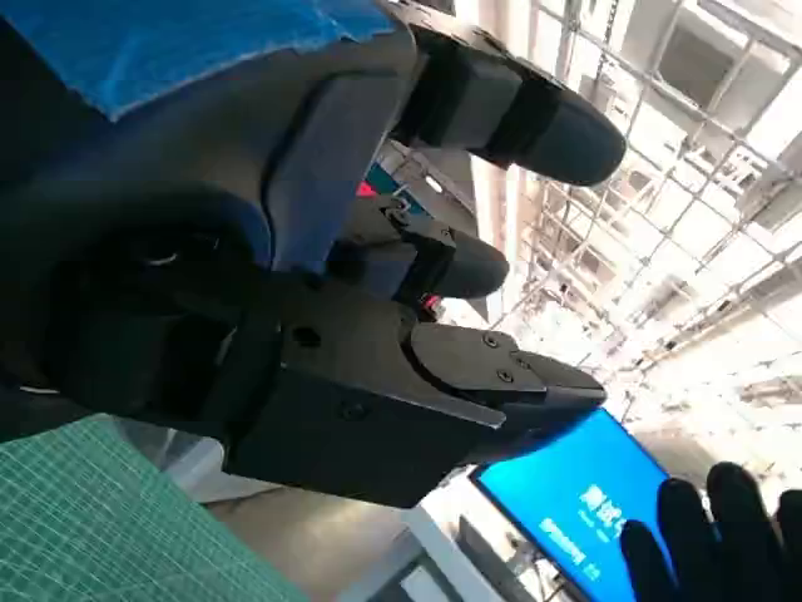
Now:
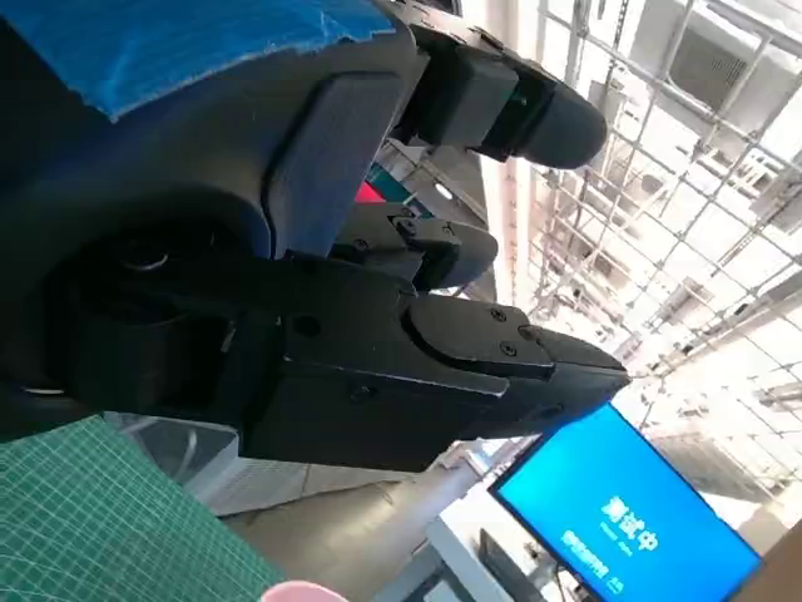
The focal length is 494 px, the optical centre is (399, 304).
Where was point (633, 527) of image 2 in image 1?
[610, 515]
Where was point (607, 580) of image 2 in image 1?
[583, 566]
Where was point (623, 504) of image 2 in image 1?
[601, 493]
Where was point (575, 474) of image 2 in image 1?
[555, 463]
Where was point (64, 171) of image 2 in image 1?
on the gripper
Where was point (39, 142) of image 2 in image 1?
on the gripper
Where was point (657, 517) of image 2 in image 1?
[634, 505]
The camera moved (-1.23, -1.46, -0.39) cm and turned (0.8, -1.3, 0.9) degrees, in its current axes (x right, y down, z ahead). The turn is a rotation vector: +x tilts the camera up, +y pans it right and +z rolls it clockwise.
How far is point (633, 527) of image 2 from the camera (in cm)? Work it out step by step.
Match in image 1: (610, 515)
Lens distortion: small
With the camera's turn undone = (610, 515) rotated by (-0.8, 1.3, -0.9) degrees = (628, 522)
Shift in x = 628 - 633 = -5 px, too small to triangulate
Estimated depth ≈ 108.2 cm
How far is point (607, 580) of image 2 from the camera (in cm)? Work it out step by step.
Match in image 1: (583, 566)
Lens distortion: small
With the camera's turn undone = (583, 566) rotated by (-0.8, 1.3, -0.9) degrees = (602, 574)
Shift in y = 574 - 580 = -6 px, too small to triangulate
Estimated depth ≈ 103.7 cm
